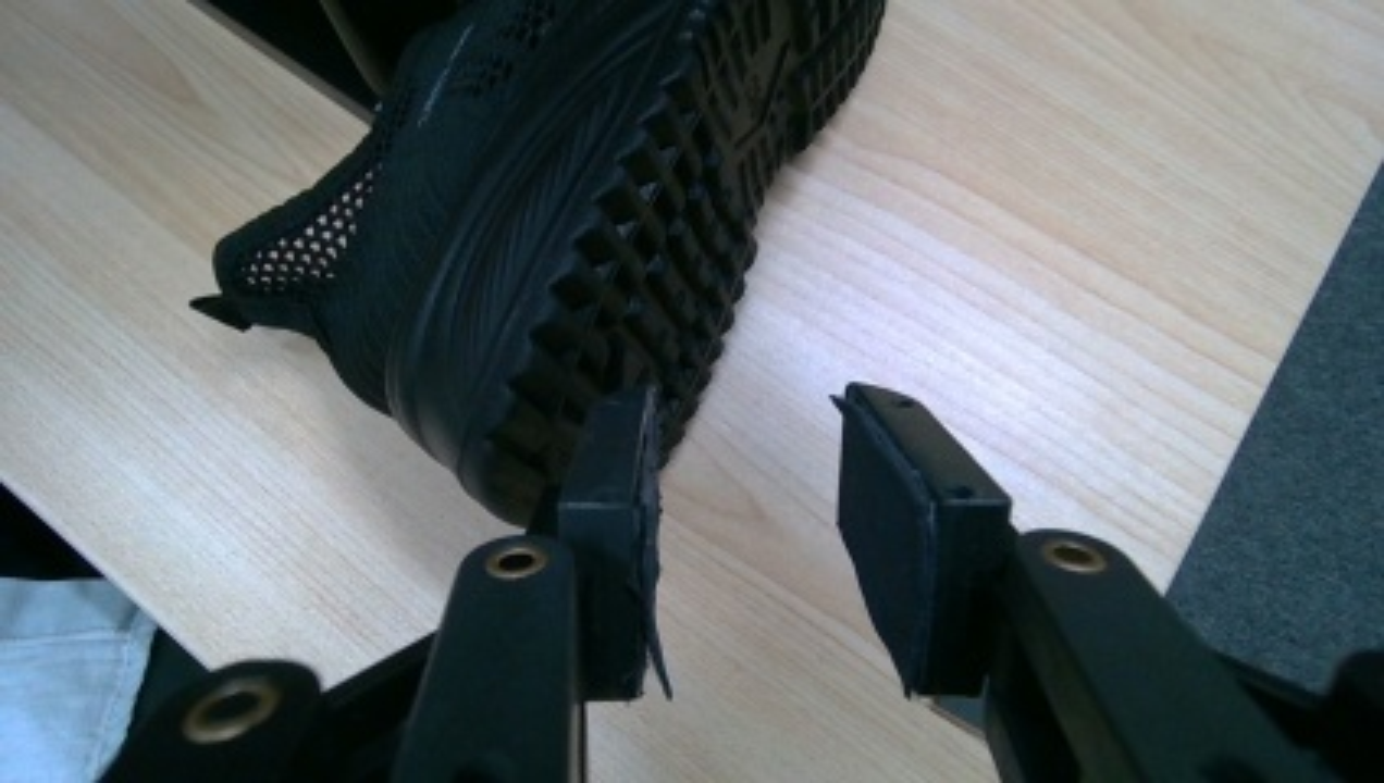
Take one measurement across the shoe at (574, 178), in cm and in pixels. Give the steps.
True span ≈ 11.1 cm
Opposite edges: (403, 60), (739, 292)
Apparent span = √((739 - 403)² + (292 - 60)²) = 408 px
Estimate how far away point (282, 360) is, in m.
0.210
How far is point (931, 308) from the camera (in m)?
0.220
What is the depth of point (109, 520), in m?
0.196
